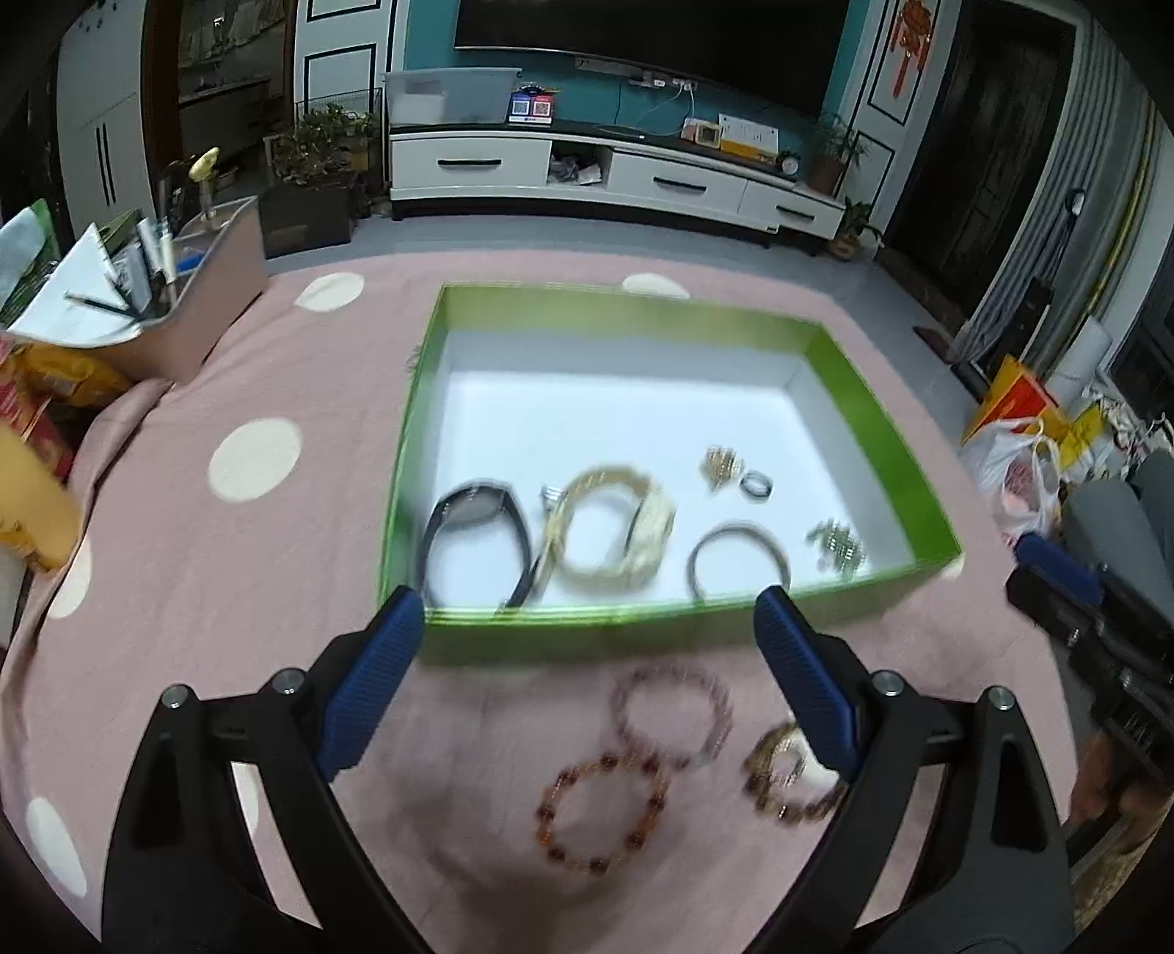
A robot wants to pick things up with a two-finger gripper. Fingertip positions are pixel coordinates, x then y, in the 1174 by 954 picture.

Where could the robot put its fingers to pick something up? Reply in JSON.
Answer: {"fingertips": [[689, 454], [744, 487]]}

